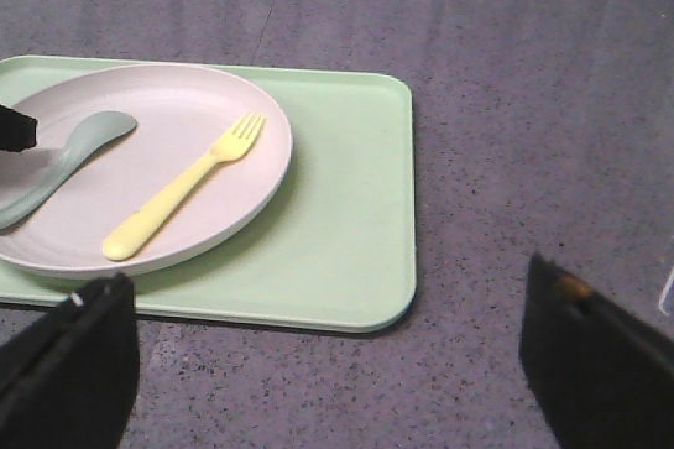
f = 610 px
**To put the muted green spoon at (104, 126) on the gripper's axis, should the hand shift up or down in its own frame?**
Go down.

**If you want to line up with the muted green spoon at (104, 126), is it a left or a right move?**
Left!

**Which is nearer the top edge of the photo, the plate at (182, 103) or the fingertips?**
The plate at (182, 103) is closer to the top edge than the fingertips.

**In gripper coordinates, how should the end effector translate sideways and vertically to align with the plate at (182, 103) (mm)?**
It's 115 millimeters to the left and 70 millimeters down.

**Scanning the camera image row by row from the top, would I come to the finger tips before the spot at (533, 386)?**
Yes.

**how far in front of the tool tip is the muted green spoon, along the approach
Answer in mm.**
342 millimeters from the fingertips.

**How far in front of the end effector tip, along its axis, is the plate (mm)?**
388 millimeters ahead.

